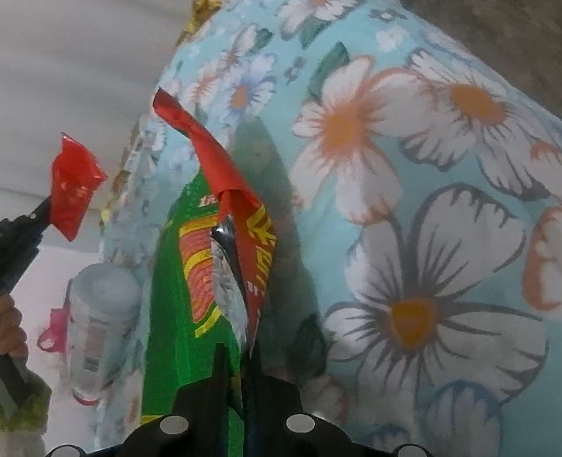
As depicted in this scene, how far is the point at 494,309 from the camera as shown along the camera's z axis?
0.247 ft

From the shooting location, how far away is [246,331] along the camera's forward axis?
0.352 ft

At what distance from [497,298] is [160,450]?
8.7 centimetres

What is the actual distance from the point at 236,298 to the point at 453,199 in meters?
0.075

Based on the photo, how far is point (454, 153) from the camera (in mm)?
96

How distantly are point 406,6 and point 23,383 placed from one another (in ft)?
3.508

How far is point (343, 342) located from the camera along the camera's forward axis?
10.7cm

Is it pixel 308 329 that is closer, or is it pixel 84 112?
pixel 308 329

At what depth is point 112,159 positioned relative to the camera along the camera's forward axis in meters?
1.153

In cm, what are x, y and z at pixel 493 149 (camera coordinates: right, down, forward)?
(6.2, -2.4, 8.8)

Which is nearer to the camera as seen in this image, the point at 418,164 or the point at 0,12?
the point at 418,164

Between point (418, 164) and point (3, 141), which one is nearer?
point (418, 164)

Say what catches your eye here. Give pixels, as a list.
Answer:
- green snack bag (200, 293)

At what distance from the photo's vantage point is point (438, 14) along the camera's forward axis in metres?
0.681

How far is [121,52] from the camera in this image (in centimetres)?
93.1

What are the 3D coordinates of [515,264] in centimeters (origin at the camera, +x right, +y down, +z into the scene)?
(6.0, 0.7, 7.5)

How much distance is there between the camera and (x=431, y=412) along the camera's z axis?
0.078 m

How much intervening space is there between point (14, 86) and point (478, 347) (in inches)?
50.71
